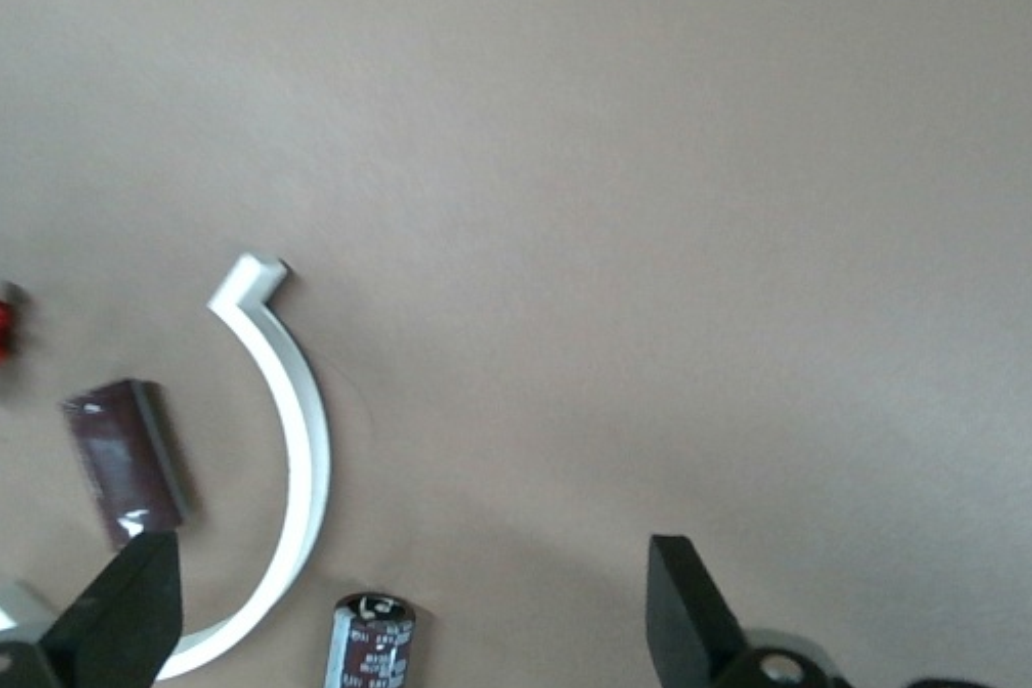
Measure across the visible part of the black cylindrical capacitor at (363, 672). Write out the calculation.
True size: about 3.0 cm
Endpoints: (325, 666), (404, 679)
Size in pixels = sqrt((404 - 325)^2 + (679 - 666)^2) = 80 px
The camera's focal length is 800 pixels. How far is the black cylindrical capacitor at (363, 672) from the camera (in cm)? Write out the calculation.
Distance from the camera = focal length * true size / size in pixels = 800 * 3.0 / 80 = 30.0 cm
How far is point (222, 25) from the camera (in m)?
0.33
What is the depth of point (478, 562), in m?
0.30
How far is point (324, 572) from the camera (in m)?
0.31
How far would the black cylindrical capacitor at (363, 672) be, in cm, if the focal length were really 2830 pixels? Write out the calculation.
Distance from the camera = focal length * true size / size in pixels = 2830 * 3.0 / 80 = 106.1 cm
